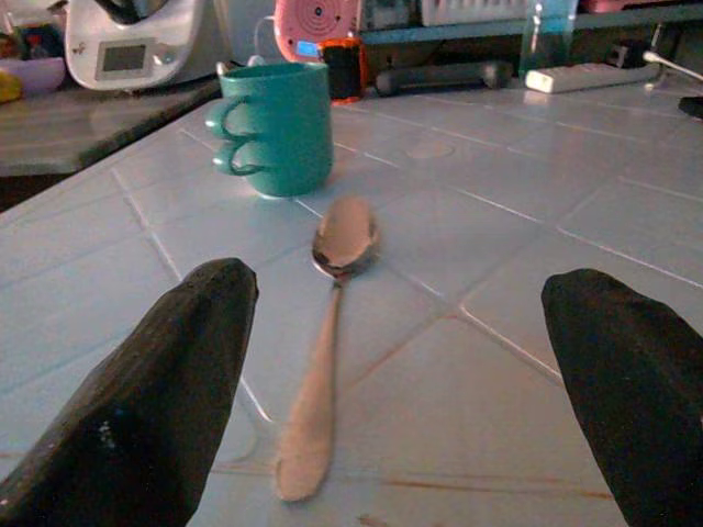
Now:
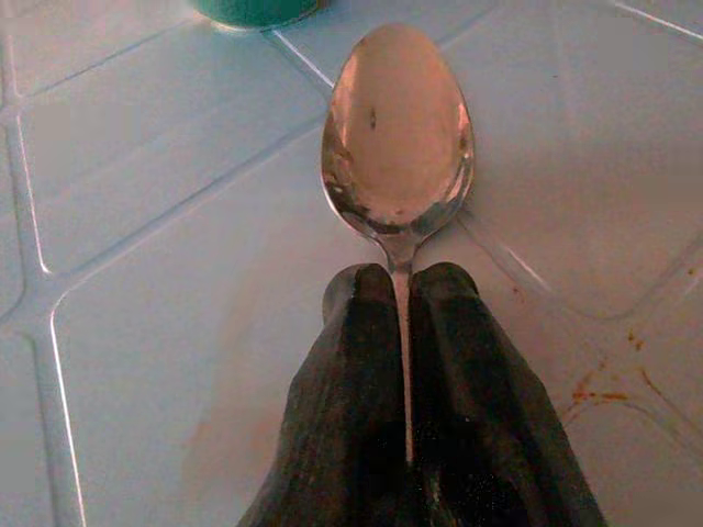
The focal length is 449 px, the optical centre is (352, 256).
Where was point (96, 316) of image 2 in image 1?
hidden
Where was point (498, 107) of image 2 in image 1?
[405, 227]
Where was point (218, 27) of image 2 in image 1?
[264, 197]
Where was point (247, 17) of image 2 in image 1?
[280, 193]
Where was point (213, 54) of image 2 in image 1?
[262, 208]
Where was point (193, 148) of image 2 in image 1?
[258, 244]
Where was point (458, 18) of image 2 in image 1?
[388, 195]
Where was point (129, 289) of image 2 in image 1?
hidden
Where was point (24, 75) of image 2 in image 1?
[151, 218]
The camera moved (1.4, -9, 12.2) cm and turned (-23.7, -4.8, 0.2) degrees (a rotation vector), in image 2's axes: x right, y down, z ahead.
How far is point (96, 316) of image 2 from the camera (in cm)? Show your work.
Same point in image 1: hidden, so can't triangulate
Depth ≈ 11.2 cm
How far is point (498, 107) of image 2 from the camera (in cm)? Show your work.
Same point in image 1: (405, 227)
Lens distortion: small
Without the rotation = (405, 227) rotated by (23.7, 4.8, -0.2) degrees = (453, 21)
Parallax in y = 21 - 107 = -86 px
Pixels from centre = 21 - 256 = -235 px
Depth = (focal length × move down - pixels from centre × move ahead) / parallax = (449 × (-9) - (-235) × 12.2) / (-86) = (-4041 - (-2867)) / (-86) = -1174 / (-86) = 13.7 cm
